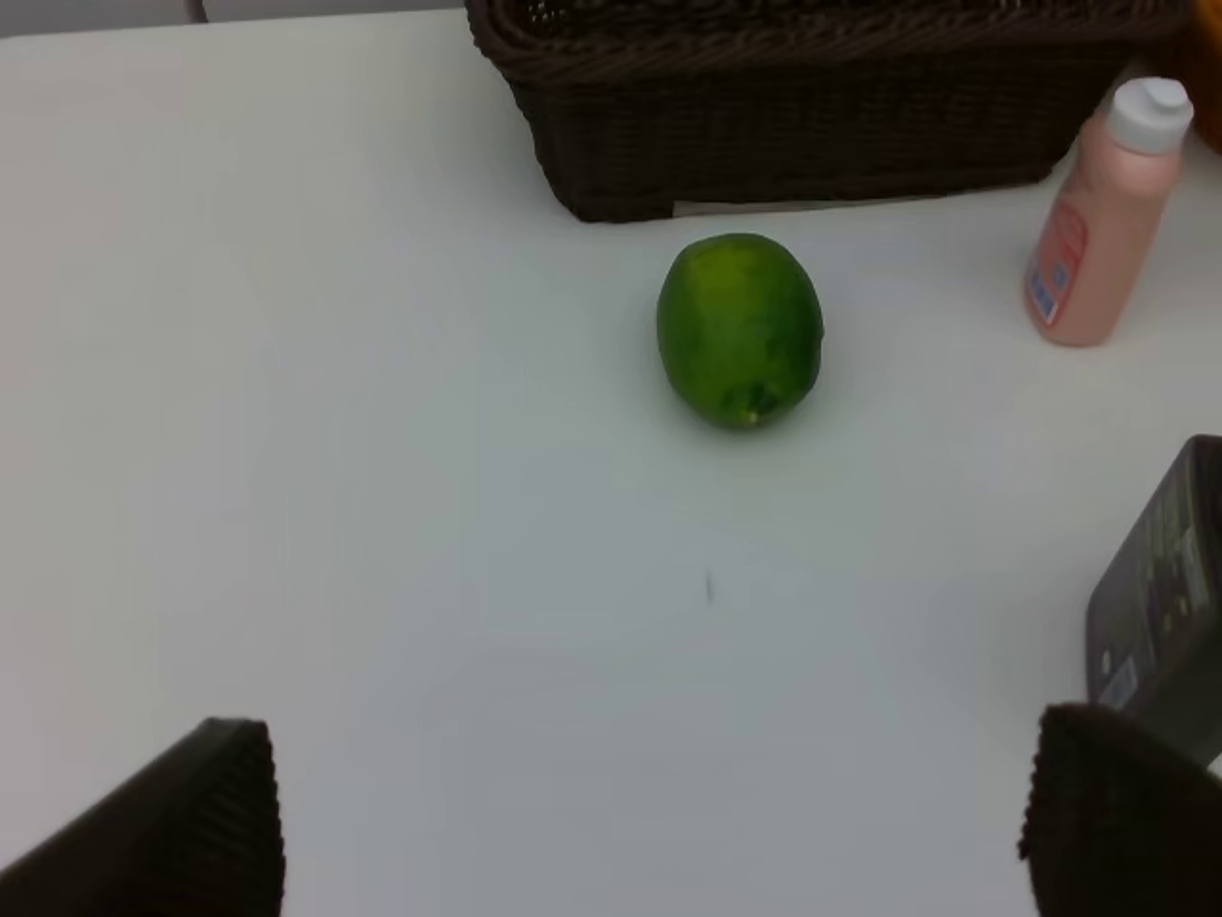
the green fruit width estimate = 6.2 centimetres
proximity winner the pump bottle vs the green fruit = the pump bottle
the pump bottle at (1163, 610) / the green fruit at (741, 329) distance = 16.6 centimetres
